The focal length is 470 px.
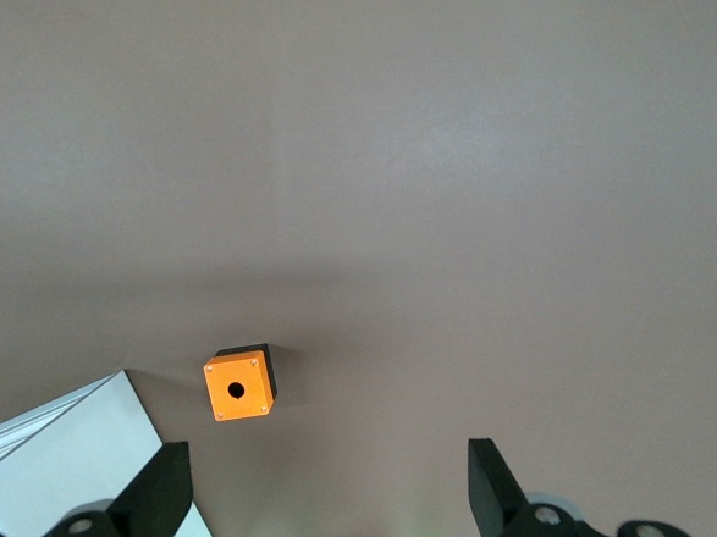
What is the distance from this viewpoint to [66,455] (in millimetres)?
497

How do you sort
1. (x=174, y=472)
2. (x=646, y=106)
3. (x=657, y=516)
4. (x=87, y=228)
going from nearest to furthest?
(x=174, y=472)
(x=646, y=106)
(x=87, y=228)
(x=657, y=516)

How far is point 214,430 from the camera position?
0.677m

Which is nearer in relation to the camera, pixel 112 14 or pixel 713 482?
pixel 112 14

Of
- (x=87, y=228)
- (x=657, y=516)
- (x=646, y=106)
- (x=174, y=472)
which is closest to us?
(x=174, y=472)

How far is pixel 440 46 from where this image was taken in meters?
0.586

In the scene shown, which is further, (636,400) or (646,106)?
(636,400)

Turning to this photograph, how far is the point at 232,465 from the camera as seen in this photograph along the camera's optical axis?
68.5 cm

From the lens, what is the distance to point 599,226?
61.5 centimetres

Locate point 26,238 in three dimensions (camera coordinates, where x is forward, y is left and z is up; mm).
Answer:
(641, 452, 41)

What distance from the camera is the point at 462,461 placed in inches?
26.53

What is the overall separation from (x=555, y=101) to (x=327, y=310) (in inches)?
15.61

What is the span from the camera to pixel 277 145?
61.2 centimetres

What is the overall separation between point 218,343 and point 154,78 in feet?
1.171

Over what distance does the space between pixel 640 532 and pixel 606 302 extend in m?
0.602

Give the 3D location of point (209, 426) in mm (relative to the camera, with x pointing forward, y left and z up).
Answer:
(676, 214, -228)

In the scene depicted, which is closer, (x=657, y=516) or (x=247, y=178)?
(x=247, y=178)

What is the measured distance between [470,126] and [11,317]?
68.0 cm

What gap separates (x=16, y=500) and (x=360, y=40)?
0.607 m

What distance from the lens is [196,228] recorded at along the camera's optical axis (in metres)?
0.632

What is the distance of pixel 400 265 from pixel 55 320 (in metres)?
0.487

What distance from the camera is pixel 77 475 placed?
1.644 ft

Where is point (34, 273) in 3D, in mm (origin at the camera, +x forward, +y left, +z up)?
(648, 446, -8)
